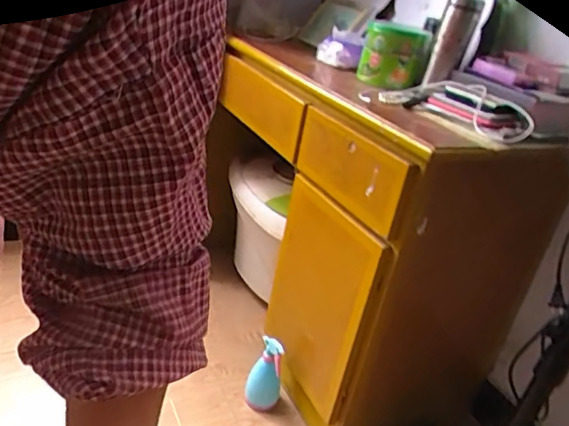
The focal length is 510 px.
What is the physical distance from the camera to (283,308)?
1.236 metres

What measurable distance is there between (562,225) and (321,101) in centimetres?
53.3

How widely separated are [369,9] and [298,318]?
835mm

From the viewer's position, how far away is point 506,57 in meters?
1.100

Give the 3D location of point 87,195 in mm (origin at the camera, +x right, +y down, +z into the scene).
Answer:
(-111, -10, 290)

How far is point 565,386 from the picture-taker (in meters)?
1.191

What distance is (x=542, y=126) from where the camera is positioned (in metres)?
1.050

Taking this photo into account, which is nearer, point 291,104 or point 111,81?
point 111,81

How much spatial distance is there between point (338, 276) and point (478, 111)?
1.349ft

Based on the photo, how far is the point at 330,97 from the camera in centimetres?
103.2

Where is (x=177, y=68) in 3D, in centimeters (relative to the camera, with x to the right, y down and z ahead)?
(-5.4, -7.4, 26.3)

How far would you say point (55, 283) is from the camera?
13.15 inches

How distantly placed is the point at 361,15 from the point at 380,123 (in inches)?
24.09

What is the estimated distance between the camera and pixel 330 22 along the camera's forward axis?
1.445 m

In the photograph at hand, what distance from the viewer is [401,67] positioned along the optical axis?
1.126 meters

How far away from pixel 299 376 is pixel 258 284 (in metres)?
0.398

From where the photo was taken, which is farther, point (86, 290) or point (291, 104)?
point (291, 104)

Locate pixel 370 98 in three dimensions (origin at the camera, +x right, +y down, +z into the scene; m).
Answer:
(0.165, -0.221, 0.987)

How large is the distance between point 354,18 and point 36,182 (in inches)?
49.07

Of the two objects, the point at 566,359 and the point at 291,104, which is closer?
the point at 566,359

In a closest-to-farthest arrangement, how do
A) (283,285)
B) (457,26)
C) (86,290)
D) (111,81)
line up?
(111,81) → (86,290) → (457,26) → (283,285)

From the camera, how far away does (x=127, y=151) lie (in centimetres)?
28.2

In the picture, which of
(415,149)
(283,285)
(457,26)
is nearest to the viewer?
(415,149)
